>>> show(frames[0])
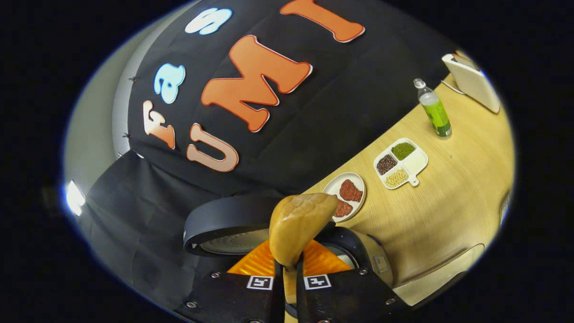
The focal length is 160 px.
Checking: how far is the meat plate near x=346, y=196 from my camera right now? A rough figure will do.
49 cm
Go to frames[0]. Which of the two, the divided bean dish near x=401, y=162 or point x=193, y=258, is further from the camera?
Point x=193, y=258
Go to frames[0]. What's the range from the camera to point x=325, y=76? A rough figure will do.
42 cm
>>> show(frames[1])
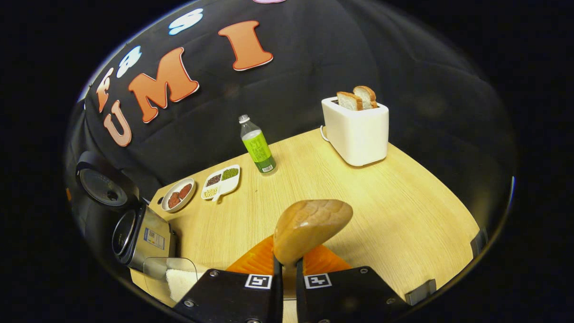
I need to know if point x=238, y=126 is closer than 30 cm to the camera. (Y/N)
N
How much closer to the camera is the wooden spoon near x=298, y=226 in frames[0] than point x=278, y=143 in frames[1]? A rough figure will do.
55 cm
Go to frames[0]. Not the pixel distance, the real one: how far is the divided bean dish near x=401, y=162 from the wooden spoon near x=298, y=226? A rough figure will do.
44 cm
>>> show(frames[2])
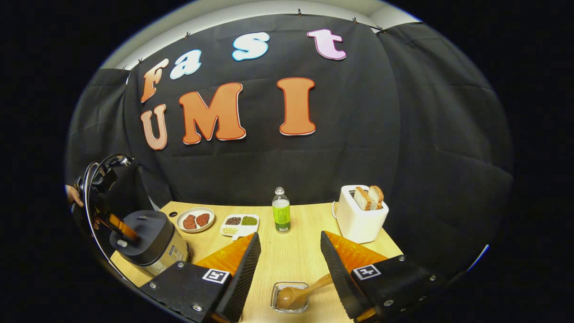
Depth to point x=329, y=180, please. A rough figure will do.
72 cm
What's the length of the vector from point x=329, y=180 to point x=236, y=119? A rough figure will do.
55 cm
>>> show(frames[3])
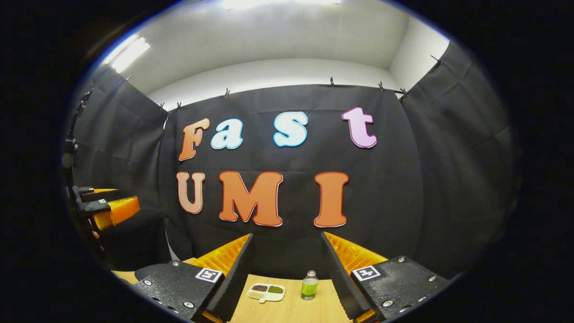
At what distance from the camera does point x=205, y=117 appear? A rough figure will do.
89 cm
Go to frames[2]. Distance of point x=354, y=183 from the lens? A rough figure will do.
72 cm
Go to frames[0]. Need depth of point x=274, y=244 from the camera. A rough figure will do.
8 cm
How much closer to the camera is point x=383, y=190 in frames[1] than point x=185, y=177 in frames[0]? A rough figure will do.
45 cm
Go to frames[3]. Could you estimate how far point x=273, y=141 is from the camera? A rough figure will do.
81 cm
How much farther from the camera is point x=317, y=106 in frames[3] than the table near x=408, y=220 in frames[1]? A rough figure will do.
66 cm
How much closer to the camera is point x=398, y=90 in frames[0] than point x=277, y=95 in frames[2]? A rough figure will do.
23 cm
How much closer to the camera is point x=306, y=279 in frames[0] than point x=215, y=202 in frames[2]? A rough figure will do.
71 cm
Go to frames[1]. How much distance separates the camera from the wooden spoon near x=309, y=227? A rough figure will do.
7 cm
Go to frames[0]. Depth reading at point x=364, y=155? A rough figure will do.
56 cm
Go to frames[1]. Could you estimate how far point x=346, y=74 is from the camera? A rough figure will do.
52 cm
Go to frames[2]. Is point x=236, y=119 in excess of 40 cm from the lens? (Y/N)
Y
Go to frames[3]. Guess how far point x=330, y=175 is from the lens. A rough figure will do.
71 cm
